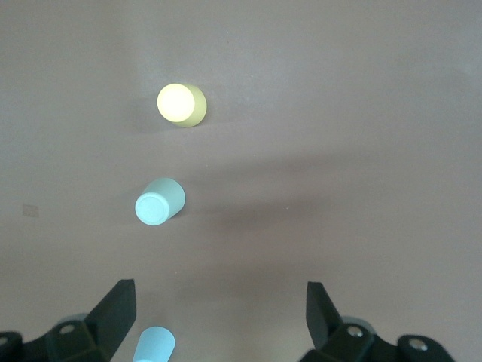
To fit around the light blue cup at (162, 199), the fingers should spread 2.5 in.
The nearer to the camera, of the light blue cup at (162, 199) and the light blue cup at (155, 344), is the light blue cup at (162, 199).
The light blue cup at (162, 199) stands 3.3 in high.
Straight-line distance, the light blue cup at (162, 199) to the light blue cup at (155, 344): 12.3 in.
